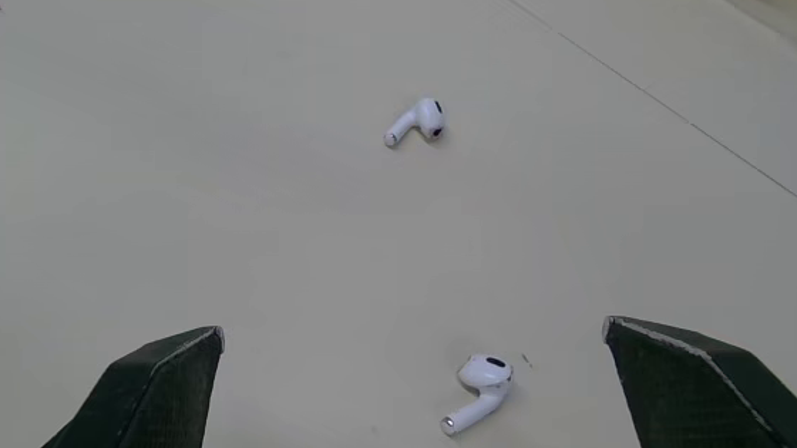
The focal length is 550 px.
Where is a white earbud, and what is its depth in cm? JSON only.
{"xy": [486, 374], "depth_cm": 18.0}
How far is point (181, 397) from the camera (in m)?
0.08
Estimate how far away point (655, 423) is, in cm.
8.6
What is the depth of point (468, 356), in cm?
19.1
